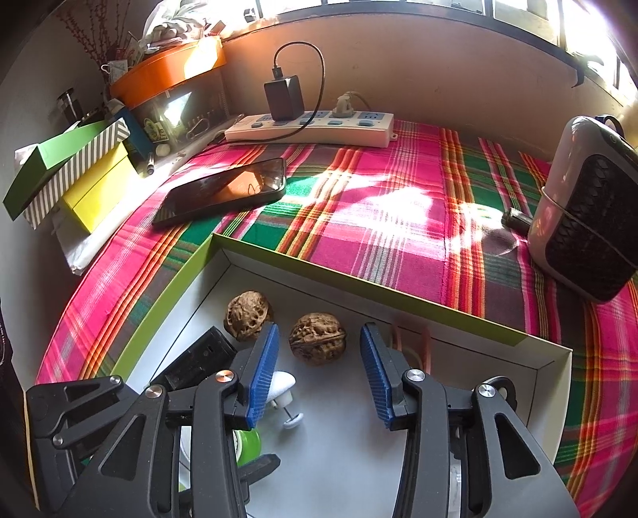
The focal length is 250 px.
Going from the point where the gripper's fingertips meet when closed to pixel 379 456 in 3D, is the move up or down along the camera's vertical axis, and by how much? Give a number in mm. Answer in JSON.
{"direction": "down", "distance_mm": 60}

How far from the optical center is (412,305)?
0.116 m

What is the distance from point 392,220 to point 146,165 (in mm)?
480

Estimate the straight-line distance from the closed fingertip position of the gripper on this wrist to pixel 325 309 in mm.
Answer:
24

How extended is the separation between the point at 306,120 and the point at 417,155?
15.7cm

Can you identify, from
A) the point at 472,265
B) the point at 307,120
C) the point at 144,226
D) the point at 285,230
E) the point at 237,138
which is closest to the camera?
the point at 472,265

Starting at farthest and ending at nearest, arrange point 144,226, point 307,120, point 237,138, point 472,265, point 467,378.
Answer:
point 237,138 → point 307,120 → point 144,226 → point 472,265 → point 467,378

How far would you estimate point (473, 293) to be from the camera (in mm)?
143

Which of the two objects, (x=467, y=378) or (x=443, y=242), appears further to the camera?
(x=443, y=242)

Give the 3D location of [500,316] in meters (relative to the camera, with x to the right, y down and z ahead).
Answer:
(0.123, 0.033, 0.129)

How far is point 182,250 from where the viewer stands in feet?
0.683

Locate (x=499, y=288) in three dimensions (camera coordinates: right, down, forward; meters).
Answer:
(0.131, 0.015, 0.141)

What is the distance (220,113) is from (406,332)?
0.561 m

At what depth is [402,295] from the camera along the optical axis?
11.4cm

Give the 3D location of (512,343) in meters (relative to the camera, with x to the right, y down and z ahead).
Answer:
(0.104, 0.040, 0.095)

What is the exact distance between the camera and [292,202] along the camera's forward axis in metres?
0.223

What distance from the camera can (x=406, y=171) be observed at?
233 mm

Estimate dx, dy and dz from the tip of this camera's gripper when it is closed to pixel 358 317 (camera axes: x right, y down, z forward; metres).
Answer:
(0.023, -0.007, 0.015)

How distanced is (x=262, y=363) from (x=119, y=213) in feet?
1.313

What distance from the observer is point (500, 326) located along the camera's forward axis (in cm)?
9.2

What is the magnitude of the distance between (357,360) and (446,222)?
13.5 cm

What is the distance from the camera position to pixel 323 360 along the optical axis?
117 mm

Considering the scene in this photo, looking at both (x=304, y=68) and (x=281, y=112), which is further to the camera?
(x=304, y=68)

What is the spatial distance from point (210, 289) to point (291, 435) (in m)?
0.118

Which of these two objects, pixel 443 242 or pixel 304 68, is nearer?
pixel 443 242

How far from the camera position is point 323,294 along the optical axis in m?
0.147

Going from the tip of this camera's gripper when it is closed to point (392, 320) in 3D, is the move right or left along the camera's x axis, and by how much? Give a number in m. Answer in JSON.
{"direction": "right", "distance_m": 0.042}
